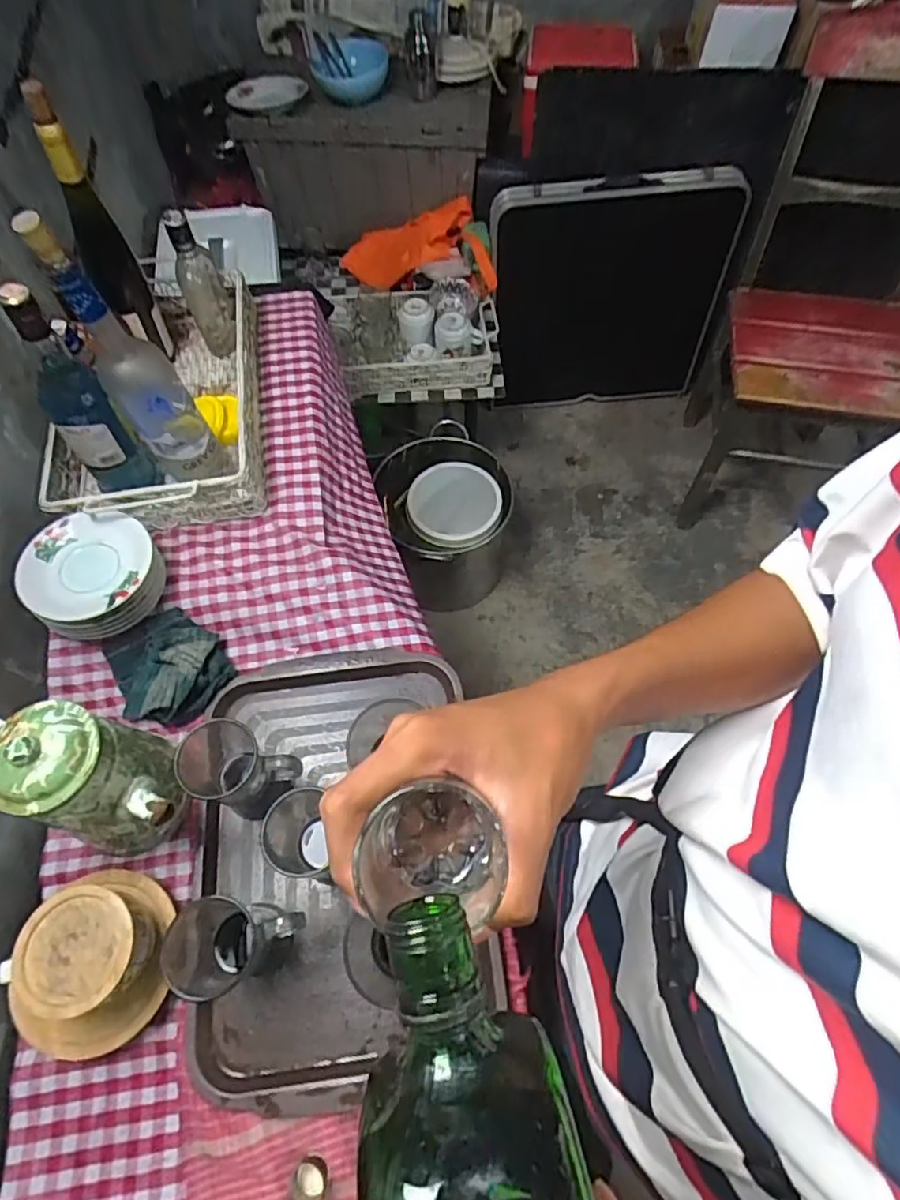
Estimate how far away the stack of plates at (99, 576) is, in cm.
74.7
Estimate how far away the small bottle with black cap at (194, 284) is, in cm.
90.1
